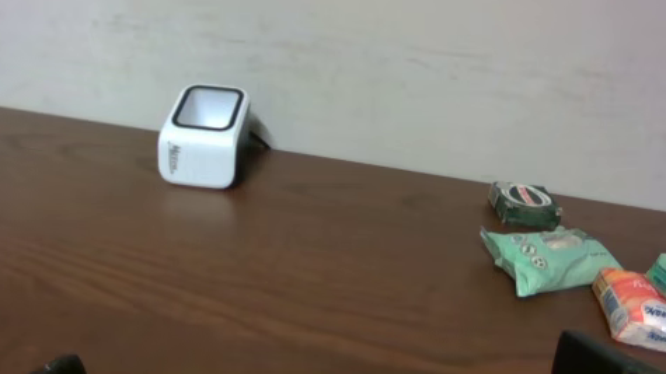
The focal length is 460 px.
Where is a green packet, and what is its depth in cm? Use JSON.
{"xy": [554, 261], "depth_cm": 39.4}
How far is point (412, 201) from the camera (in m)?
0.54
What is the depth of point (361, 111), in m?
0.59
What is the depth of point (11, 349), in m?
0.31
